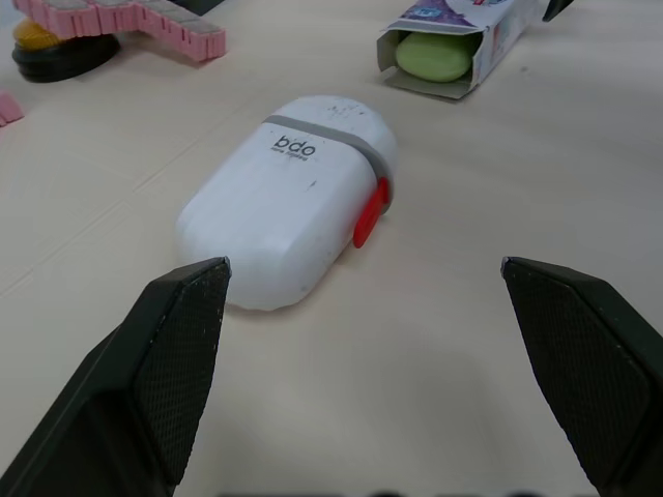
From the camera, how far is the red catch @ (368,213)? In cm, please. 16.9 cm
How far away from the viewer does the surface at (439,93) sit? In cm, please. 25.3 cm
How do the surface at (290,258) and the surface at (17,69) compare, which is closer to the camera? the surface at (290,258)
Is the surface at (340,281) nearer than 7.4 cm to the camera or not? no
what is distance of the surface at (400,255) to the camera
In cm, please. 17.9 cm
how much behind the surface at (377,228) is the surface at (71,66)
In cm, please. 12.0 cm
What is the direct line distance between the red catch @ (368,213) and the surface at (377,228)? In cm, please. 2.4 cm
